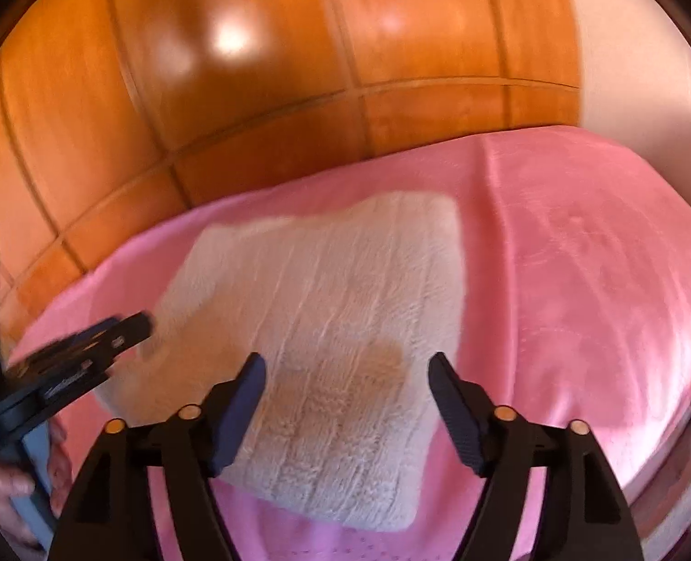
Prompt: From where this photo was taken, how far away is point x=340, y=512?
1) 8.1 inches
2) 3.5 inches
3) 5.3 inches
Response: 2

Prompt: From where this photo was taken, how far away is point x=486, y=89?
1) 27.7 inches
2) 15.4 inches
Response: 2

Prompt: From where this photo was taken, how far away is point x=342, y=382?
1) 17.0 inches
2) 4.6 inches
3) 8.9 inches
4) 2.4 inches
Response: 2

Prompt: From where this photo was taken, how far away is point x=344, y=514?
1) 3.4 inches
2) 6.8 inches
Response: 1

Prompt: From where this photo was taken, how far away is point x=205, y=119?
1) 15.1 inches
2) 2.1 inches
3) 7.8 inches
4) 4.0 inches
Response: 1

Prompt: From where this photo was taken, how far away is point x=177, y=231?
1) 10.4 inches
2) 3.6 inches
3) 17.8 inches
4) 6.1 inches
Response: 3

